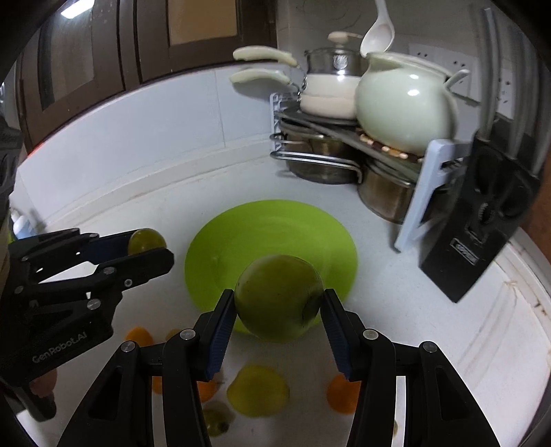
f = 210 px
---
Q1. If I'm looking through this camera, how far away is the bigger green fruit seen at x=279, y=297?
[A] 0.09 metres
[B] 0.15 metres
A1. [A]

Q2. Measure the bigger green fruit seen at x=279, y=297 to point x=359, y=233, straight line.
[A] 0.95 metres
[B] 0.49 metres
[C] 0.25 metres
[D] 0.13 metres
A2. [C]

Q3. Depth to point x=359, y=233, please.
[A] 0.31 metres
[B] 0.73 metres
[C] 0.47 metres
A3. [A]

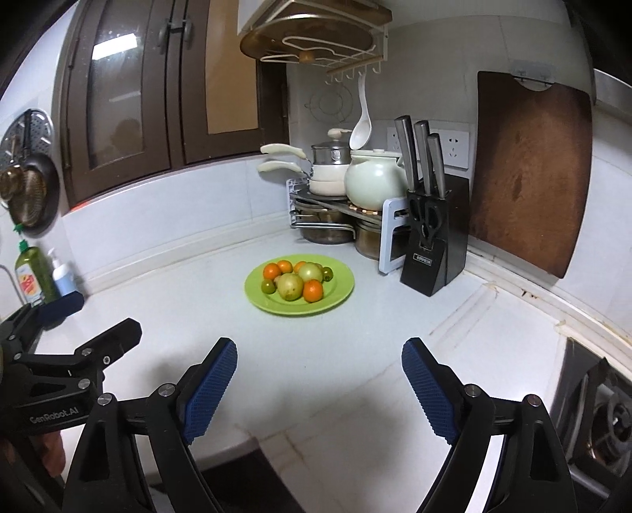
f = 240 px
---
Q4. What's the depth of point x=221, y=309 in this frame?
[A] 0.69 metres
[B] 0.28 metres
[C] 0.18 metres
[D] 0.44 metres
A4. [D]

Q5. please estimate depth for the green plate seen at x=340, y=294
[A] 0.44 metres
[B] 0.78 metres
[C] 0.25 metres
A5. [A]

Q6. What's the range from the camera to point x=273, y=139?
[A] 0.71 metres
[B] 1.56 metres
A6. [A]

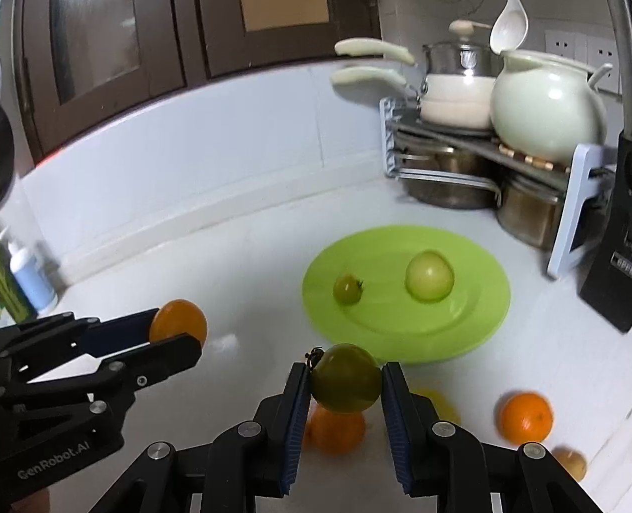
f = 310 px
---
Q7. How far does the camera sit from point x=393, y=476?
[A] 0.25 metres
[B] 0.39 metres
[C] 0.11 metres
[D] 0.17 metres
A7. [D]

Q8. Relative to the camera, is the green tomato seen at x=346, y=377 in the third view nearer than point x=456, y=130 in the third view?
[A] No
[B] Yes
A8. [B]

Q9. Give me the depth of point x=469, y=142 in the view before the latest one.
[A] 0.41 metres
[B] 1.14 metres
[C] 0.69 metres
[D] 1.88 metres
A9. [A]

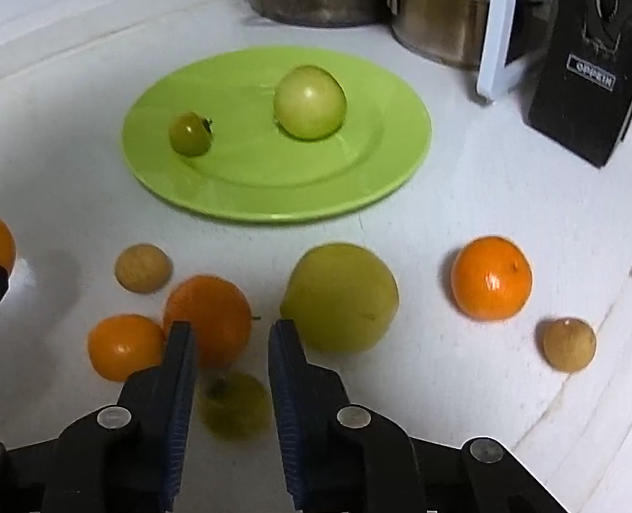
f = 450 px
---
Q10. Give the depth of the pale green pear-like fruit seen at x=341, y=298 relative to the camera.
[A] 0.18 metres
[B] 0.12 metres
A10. [A]

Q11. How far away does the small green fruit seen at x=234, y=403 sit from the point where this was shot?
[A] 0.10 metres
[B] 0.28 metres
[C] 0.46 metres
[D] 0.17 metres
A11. [D]

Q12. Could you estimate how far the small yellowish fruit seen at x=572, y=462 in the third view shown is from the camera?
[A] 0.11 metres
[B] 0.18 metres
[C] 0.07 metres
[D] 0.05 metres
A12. [A]

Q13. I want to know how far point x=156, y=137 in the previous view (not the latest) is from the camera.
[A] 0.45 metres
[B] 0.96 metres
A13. [A]

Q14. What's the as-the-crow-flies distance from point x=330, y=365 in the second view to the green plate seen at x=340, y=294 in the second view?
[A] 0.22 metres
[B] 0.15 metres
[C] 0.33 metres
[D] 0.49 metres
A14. [B]

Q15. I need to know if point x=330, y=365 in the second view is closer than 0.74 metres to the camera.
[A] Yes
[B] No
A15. [A]

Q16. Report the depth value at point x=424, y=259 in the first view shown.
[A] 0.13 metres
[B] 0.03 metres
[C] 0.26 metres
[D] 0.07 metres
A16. [C]

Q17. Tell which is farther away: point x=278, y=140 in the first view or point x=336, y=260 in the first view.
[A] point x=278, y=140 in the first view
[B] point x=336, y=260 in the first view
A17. [A]

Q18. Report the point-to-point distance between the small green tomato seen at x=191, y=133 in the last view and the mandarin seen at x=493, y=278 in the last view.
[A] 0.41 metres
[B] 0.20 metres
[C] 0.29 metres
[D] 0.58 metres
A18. [B]

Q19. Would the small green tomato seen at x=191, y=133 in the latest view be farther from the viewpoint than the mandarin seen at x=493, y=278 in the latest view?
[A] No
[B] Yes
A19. [B]

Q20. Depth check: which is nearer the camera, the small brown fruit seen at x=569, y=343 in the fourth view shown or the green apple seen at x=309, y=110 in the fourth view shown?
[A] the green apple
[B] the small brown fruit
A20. [B]

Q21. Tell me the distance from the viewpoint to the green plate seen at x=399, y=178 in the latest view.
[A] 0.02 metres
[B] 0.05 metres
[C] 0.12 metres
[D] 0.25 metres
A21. [D]

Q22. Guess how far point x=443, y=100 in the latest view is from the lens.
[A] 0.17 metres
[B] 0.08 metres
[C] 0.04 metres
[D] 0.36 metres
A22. [D]

